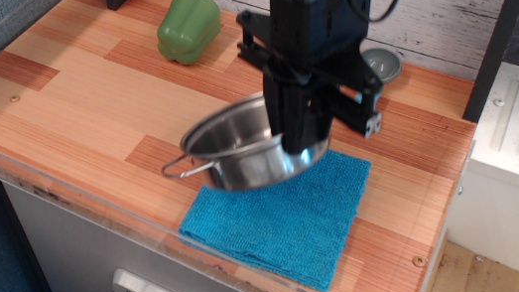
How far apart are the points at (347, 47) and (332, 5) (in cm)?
2.7
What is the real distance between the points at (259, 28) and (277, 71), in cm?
2.6
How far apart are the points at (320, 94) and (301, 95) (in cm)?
1.0
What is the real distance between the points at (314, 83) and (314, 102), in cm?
1.0
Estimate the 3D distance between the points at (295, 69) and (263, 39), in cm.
2.4
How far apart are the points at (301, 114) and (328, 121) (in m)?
0.030
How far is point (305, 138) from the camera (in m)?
0.328
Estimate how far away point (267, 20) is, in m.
0.336
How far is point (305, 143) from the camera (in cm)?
33.1
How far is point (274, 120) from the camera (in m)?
0.344
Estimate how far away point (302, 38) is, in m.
0.294
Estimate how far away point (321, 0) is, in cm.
28.5
